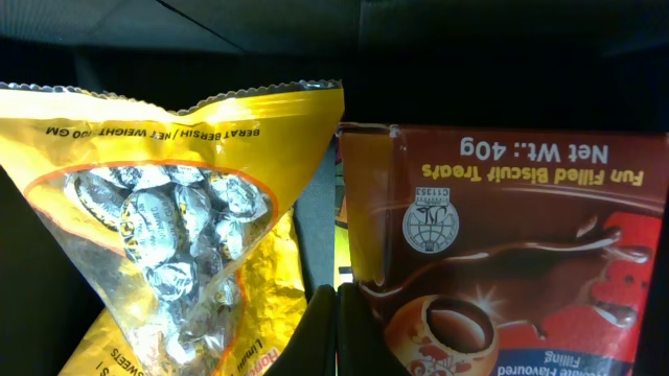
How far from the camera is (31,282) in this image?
0.392 feet

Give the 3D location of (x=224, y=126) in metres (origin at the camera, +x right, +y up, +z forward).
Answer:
(-0.032, 0.018, 0.100)

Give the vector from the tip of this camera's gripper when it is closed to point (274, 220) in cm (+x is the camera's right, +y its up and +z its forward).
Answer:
(-1.8, 2.4, 1.4)

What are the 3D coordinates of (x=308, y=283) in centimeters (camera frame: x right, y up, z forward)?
(-1.0, -4.3, 14.9)

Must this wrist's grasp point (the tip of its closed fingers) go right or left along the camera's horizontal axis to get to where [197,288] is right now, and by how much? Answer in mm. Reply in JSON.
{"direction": "left", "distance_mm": 43}

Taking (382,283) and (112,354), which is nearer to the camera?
(382,283)

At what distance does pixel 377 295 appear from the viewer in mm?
83

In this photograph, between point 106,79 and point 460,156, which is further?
point 106,79

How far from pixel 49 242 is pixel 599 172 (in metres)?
0.17

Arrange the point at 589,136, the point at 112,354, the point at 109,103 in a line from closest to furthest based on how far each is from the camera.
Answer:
the point at 589,136 < the point at 109,103 < the point at 112,354

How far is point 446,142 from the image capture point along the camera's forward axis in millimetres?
76

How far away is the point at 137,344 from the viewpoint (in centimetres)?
11.0

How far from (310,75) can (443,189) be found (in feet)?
0.26

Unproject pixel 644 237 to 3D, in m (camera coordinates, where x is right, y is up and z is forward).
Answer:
(0.071, -0.012, 0.077)

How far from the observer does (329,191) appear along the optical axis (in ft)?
0.46

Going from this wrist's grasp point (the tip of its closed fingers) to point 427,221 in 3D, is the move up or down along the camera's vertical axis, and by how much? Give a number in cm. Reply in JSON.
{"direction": "up", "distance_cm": 2.7}

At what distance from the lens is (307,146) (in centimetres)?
10.5

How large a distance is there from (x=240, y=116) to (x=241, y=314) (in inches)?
2.84

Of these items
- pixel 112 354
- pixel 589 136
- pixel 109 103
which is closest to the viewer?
pixel 589 136

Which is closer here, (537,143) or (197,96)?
(537,143)

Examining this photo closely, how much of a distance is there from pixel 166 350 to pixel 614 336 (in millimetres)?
126

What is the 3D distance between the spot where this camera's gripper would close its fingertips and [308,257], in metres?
0.05

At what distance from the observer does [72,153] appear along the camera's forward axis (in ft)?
0.32

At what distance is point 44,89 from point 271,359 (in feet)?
0.38

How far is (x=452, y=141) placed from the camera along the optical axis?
7.6 cm

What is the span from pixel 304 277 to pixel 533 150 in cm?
10.5

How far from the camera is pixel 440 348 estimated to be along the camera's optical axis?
82 millimetres
